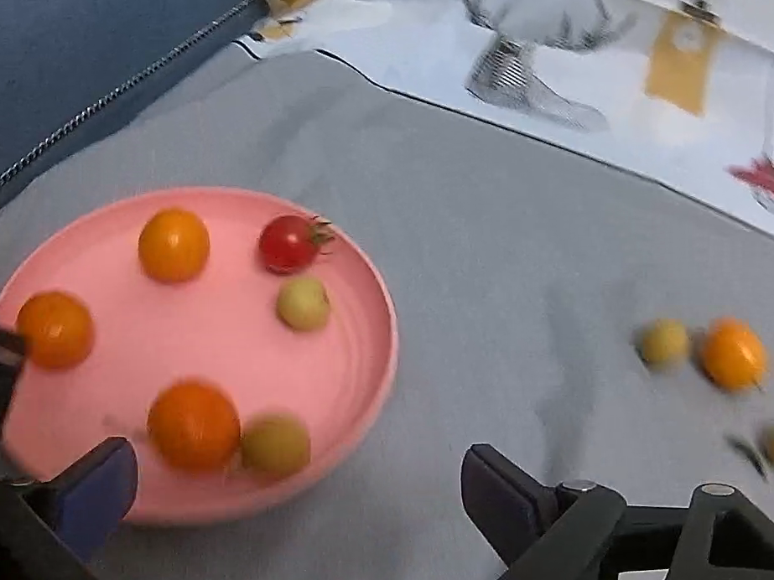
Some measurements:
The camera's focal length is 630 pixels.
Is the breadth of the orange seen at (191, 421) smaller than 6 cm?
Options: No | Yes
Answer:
Yes
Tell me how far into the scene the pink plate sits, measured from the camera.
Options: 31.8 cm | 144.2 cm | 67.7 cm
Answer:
31.8 cm
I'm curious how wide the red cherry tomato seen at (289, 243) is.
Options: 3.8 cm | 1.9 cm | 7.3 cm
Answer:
3.8 cm
